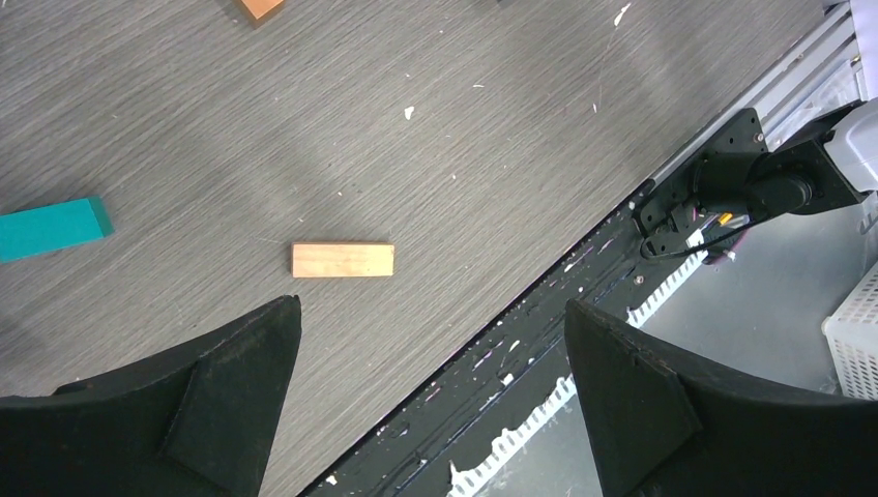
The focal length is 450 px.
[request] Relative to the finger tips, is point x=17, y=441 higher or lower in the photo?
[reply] Lower
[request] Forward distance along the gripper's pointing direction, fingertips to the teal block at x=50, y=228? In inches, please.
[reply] Approximately 3.4 inches
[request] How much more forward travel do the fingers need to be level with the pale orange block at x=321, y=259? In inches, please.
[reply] Approximately 4.8 inches
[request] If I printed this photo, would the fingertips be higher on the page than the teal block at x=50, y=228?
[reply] No
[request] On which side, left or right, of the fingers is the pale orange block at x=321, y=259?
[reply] Left
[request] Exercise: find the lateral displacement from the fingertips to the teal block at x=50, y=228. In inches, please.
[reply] Left by 8.5 inches
